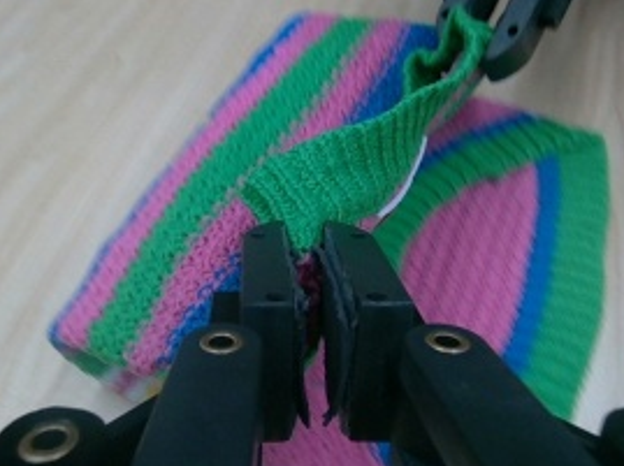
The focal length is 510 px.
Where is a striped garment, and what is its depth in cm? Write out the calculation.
Location: (467, 253)
Opposite edges: (143, 199), (607, 219)
Size in pixels = sqrt((607 - 143)^2 + (219 - 199)^2) = 464 px
Physical size: about 16.0 cm
Distance = focal length * physical size / size in pixels = 510 * 16.0 / 464 = 17.6 cm
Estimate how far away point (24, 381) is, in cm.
17.4
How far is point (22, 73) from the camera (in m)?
0.27
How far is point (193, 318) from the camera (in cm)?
12.3
